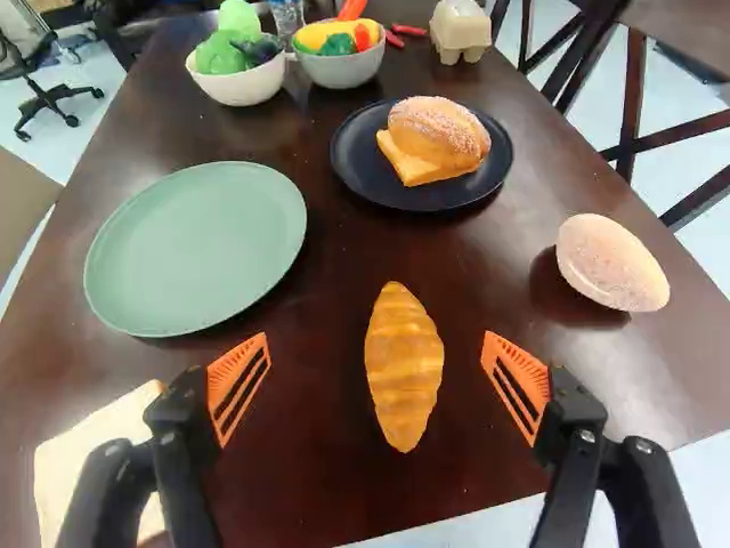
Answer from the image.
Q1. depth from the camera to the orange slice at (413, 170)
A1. Roughly 13.7 inches.

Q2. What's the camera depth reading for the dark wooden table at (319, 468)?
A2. Roughly 8.4 inches.

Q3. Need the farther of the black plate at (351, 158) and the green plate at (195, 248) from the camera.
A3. The black plate.

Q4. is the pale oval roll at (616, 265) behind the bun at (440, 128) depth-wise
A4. No.

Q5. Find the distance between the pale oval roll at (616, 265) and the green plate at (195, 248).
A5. Roughly 17.0 inches.

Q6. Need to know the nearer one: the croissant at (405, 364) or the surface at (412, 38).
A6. The croissant at (405, 364).

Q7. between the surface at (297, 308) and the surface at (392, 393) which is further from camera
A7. The surface at (297, 308).

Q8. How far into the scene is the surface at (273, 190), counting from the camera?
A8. Roughly 13.7 inches.

